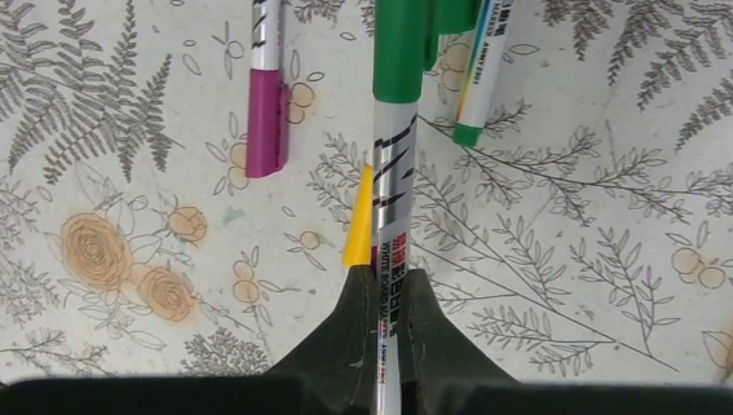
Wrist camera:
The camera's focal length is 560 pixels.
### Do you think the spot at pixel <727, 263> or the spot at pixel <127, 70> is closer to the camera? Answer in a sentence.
It's the spot at pixel <727, 263>.

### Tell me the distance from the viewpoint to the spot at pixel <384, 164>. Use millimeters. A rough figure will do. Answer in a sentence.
It's roughly 128 millimetres from the lens.

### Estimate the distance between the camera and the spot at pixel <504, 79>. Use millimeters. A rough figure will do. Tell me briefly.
Depth: 189 millimetres.

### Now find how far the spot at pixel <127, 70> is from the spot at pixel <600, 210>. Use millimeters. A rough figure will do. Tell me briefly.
approx 194 millimetres

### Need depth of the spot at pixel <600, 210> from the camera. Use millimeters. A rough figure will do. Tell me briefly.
About 191 millimetres.

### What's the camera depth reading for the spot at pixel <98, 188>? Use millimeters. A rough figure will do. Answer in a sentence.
It's 257 millimetres away.

